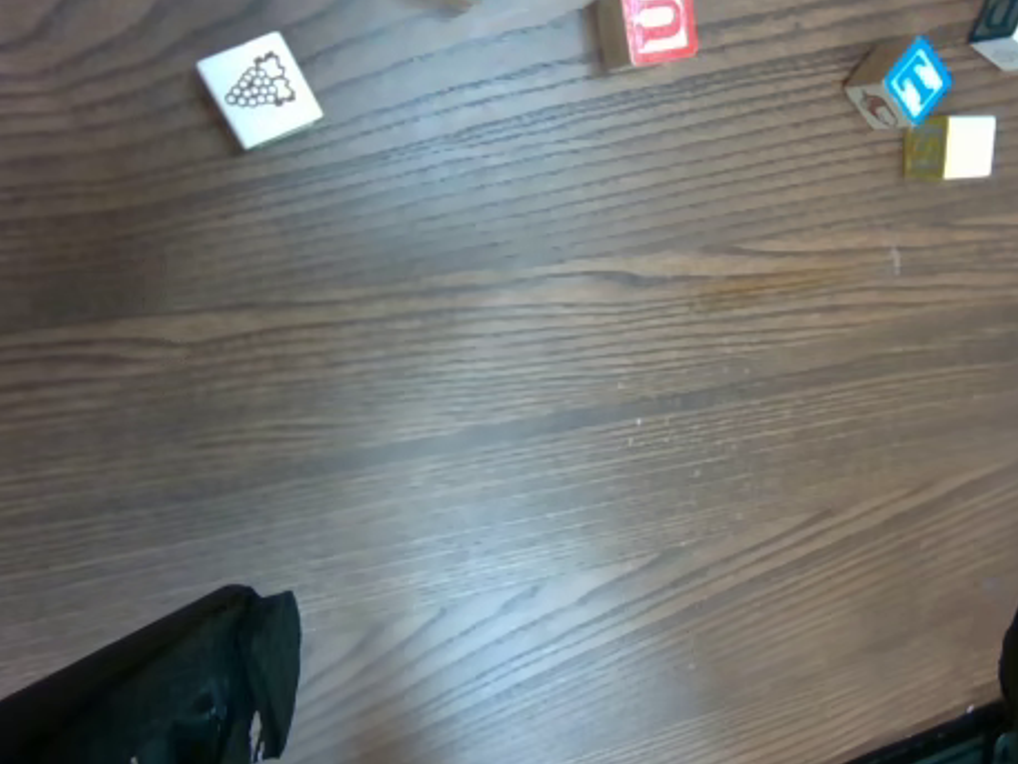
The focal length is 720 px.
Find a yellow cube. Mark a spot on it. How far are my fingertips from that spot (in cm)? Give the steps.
Where the fingertips would meet: at (611, 629), depth ~ 9.5 cm
Yellow cube: at (945, 143), depth ~ 35.6 cm
Forward = object depth - fingertip depth = 35.6 - 9.5 = 26.1 cm
Right of the fingertips ~ 16.3 cm
Down from the fingertips ~ -14.8 cm
Distance = sqrt(forward**2 + right**2 + down**2) = sqrt(26.1**2 + 16.3**2 + (-14.8)**2) = 34.1 cm
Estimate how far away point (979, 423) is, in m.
0.460
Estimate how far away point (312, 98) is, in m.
0.254
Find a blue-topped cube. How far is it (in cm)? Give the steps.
Location: (901, 81)
Edges: (870, 54), (929, 114)
Size in pixels = sqrt((929 - 870)**2 + (114 - 54)**2) = 84 px
True size ~ 4.1 cm
Depth = focal length * true size / size in pixels = 720 * 4.1 / 84 = 35.1 cm
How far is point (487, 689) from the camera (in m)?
0.382
